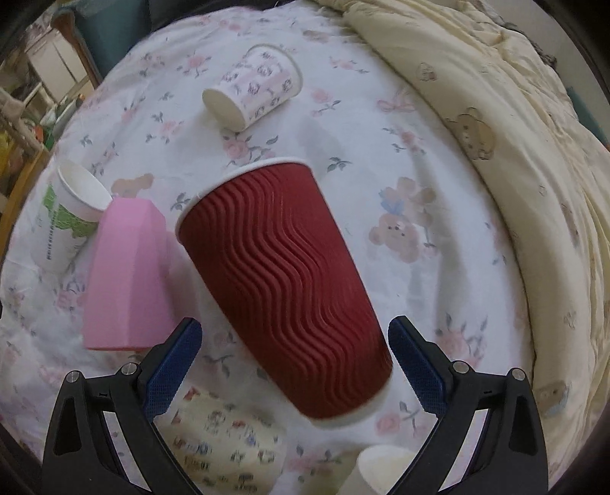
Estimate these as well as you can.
how wide the red ribbed cup at x=289, y=274 is in cm? Answer in a sentence. The red ribbed cup at x=289, y=274 has a width of 6.5 centimeters.
From where this photo was taken, how far away is the red ribbed cup at x=289, y=274 in cm? Answer in a sentence. The estimated depth of the red ribbed cup at x=289, y=274 from the camera is 9.3 centimeters.
need distance the flower-printed cup at x=228, y=446 to the red ribbed cup at x=289, y=274
Use cm. Answer in a sentence. From the flower-printed cup at x=228, y=446 to the red ribbed cup at x=289, y=274 it is 9.0 centimeters.
How far away does the flower-printed cup at x=228, y=446 sit from the point where this was shot in cm? Answer in a sentence. The range from the camera to the flower-printed cup at x=228, y=446 is 8.0 centimeters.
